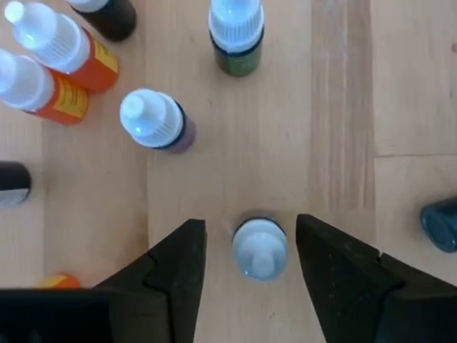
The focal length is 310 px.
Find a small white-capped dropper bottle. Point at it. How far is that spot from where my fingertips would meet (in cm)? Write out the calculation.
Where the fingertips would meet: at (252, 225), depth ≈ 10.9 cm
Small white-capped dropper bottle: at (9, 76), depth ≈ 9.2 cm
Forward = object depth − fingertip depth = 9.2 − 10.9 = -1.7 cm
Right of the fingertips ≈ -7.5 cm
Down from the fingertips ≈ -4.7 cm
Straight-line distance = √(forward² + right² + down²) = √((-1.7)² + (-7.5)² + (-4.7)²) = 9.0 cm
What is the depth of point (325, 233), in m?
0.088
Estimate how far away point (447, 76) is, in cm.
11.8
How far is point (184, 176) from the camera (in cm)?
12.6
